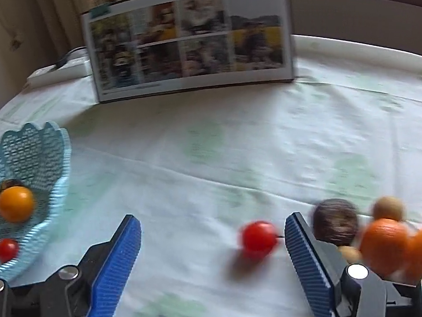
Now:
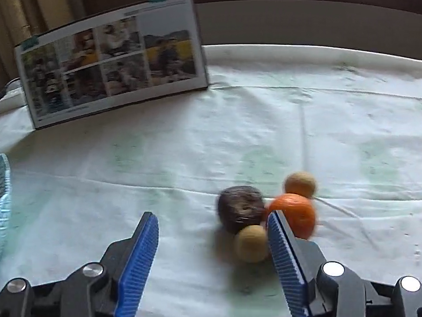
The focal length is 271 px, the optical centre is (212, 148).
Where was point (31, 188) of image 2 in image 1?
[91, 168]
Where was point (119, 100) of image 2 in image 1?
[197, 82]
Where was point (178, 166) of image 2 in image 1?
[265, 166]
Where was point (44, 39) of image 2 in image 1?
[117, 8]
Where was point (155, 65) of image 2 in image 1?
[240, 48]
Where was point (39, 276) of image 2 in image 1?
hidden
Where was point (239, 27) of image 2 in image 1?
[318, 18]
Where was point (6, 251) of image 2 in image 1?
[56, 236]
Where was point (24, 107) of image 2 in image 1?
[87, 78]
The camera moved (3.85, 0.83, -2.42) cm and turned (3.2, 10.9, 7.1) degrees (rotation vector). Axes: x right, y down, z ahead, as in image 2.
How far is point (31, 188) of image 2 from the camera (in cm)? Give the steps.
In image 1: (91, 168)
Lens distortion: too large to triangulate
Depth ≈ 27.4 cm
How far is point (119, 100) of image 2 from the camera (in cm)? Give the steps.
In image 1: (197, 82)
Lens distortion: too large to triangulate
Depth ≈ 38.1 cm
